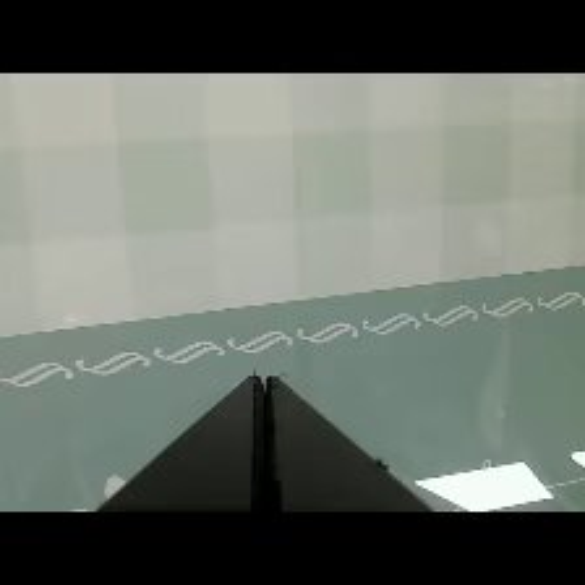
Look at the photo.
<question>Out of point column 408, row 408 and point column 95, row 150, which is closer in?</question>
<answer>It's point column 95, row 150.</answer>
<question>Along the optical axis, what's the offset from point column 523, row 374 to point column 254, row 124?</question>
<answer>That's about -0.069 metres.</answer>
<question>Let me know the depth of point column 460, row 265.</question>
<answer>0.323 metres.</answer>
